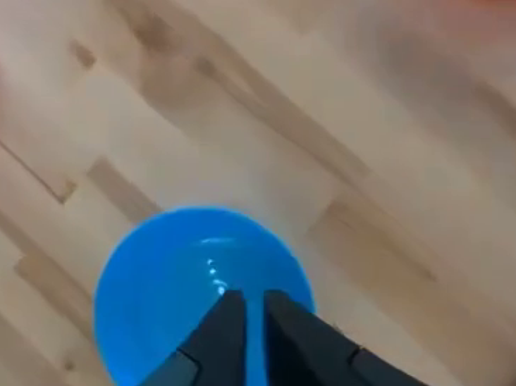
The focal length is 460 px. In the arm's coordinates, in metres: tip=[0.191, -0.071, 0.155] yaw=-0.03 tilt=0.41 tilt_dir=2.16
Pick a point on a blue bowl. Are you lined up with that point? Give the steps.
Blue bowl: at (198, 252)
Where the gripper would land: (306, 261)
Error right in the picture ≈ -0.066 m
Error up in the picture ≈ 0.003 m
Picture right, in the arm's axes = (cos(yaw), sin(yaw)) = (cos(-0.03), sin(-0.03)) = (1.000, -0.030)
Picture up, in the arm's axes = (-sin(yaw), cos(yaw)) = (0.030, 1.000)
Move = error right · picture right + error up · picture up = -0.066 · (1.000, -0.030) + 0.003 · (0.030, 1.000) = (-0.066, 0.005) m
Goal = tip + move = (0.191, -0.071) + (-0.066, 0.005) = (0.125, -0.066) m
Distance to move = √((-0.066)² + 0.005²) = 0.066 m
Lined up (within 0.02 m)? 0.066 ≥ 0.02, so no
